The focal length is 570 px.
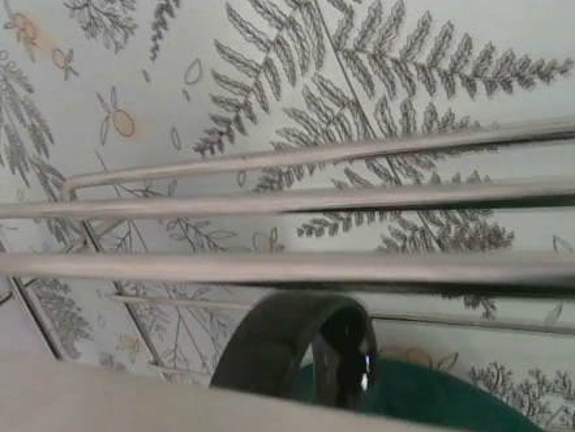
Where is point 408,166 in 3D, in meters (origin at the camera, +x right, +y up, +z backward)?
(0.028, 0.011, -0.138)

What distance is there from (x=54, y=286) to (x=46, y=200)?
0.048 meters

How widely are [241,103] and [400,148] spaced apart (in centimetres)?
4.2

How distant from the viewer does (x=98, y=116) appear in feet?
0.563

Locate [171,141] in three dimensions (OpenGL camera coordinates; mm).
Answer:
(-35, 22, -164)

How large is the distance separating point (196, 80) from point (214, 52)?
0.033ft

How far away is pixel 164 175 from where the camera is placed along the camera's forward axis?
17.1 centimetres

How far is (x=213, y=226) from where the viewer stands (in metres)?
0.175

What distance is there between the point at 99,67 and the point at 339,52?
73mm

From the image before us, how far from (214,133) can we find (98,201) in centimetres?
5.4

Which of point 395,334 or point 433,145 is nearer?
point 433,145

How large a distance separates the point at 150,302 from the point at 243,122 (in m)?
0.085

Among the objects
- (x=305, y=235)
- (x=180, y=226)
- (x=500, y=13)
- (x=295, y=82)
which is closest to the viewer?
(x=500, y=13)

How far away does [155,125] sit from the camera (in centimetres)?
16.4

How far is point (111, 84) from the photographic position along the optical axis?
16.2cm

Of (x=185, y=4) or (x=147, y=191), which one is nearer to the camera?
(x=185, y=4)

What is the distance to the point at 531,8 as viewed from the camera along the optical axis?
0.111 m

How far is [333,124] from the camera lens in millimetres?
140

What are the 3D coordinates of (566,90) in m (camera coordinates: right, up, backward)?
(0.052, 0.024, -0.116)

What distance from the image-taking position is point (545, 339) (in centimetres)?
14.8

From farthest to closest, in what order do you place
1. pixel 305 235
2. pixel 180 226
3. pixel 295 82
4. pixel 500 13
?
pixel 180 226
pixel 305 235
pixel 295 82
pixel 500 13

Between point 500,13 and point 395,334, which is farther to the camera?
point 395,334

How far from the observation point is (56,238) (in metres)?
0.216
